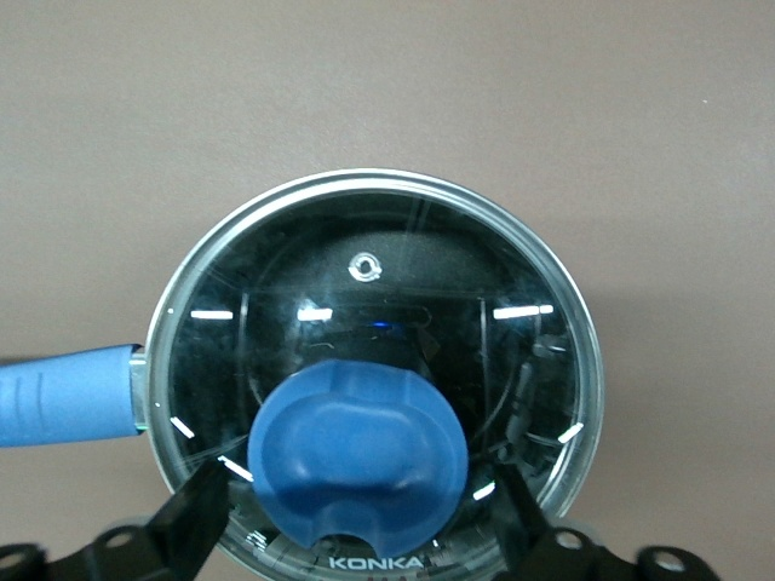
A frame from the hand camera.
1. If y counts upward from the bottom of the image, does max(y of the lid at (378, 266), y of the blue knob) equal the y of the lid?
yes
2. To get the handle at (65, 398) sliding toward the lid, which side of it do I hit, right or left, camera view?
left
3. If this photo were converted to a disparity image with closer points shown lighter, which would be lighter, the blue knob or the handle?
the blue knob
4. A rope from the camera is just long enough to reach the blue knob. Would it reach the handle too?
no
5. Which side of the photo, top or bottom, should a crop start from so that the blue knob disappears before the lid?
bottom
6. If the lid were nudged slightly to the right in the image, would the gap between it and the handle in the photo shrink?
no
